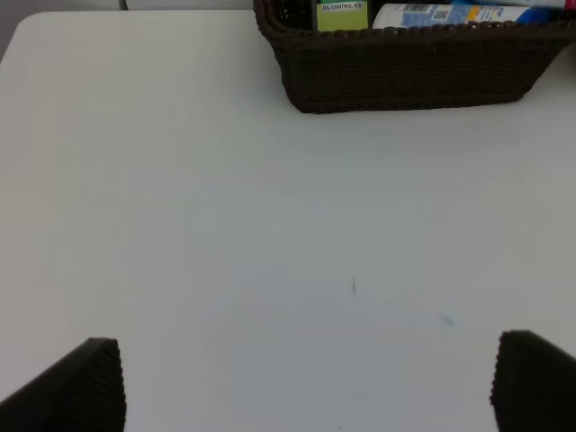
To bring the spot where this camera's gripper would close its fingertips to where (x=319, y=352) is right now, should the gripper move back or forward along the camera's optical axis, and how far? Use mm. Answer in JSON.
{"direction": "forward", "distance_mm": 296}

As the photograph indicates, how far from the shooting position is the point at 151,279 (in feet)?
1.49

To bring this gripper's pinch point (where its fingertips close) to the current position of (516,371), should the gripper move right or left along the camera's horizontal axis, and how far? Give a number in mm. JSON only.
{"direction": "right", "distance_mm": 42}

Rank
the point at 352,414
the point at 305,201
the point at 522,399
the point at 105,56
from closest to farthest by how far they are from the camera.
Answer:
1. the point at 522,399
2. the point at 352,414
3. the point at 305,201
4. the point at 105,56

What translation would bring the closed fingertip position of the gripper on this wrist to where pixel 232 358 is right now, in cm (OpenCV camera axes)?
(-4.9, 7.5, 29.1)

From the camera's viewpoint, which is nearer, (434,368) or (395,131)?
(434,368)

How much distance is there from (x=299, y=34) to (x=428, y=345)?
291 mm

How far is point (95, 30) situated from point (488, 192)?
0.49 meters

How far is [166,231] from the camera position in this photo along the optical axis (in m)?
0.48

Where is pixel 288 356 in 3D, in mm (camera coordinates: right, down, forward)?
(-4, 104, 416)

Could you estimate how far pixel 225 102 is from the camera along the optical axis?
58.9 cm

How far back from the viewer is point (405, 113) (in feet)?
1.91

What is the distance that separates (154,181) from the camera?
1.709 ft

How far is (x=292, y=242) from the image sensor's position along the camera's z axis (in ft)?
1.57

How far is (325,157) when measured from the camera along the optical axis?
21.35 inches

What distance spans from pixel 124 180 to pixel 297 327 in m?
0.22

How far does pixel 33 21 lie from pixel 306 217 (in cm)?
44.0

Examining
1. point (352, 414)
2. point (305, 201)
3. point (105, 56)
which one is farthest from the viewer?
point (105, 56)

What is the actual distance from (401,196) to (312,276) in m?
0.12

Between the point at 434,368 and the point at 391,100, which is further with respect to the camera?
the point at 391,100

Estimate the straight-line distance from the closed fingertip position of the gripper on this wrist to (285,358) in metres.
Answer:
0.30

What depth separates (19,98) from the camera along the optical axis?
585mm

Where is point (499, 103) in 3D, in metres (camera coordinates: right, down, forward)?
(0.220, -0.124, 0.589)

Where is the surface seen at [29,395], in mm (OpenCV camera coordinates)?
(-45, 30, 94)

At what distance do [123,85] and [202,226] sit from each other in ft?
0.71

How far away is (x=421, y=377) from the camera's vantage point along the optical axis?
1.344 feet

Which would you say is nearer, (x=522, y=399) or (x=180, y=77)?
(x=522, y=399)
